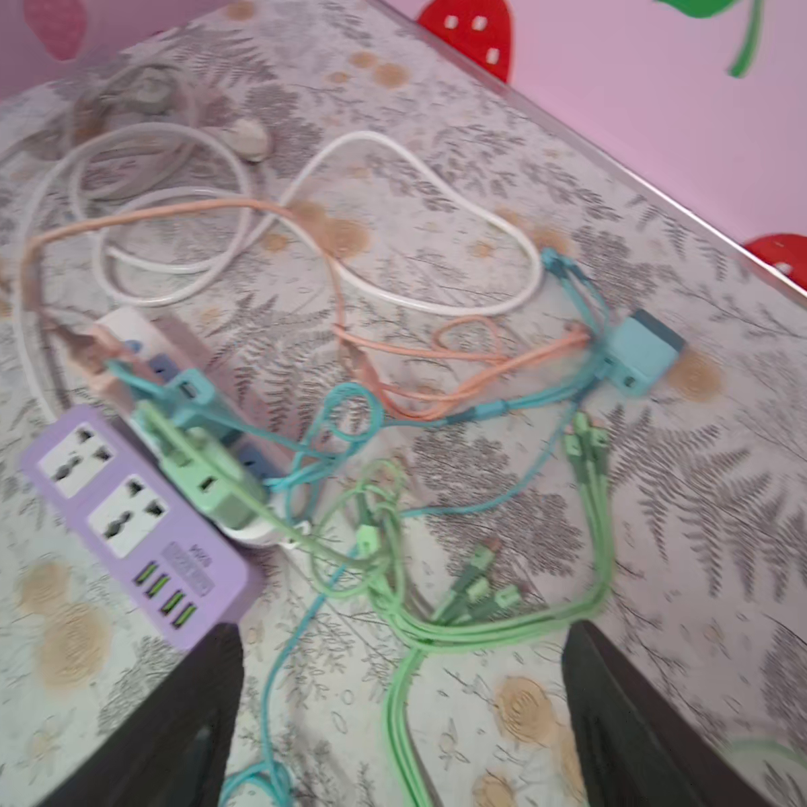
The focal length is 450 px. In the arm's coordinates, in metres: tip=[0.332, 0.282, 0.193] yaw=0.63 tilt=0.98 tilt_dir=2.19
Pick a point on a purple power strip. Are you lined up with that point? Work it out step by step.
Purple power strip: pixel (188, 578)
Where the gripper would land, going straight down: (394, 662)
Error right in the image ≈ -0.110 m
Error up in the image ≈ 0.038 m
Image right, in the arm's axes = (cos(yaw), sin(yaw)) = (cos(0.63), sin(0.63)) = (0.808, 0.589)
Image up, in the arm's axes = (-sin(yaw), cos(yaw)) = (-0.589, 0.808)
Move = error right · image right + error up · image up = -0.110 · (0.808, 0.589) + 0.038 · (-0.589, 0.808) = (-0.111, -0.034) m
Target = tip + move = (0.332, 0.282) + (-0.111, -0.034) = (0.221, 0.248) m
Distance to move = √((-0.111)² + (-0.034)²) = 0.116 m
Lined up (within 0.02 m)? 0.116 ≥ 0.02, so no
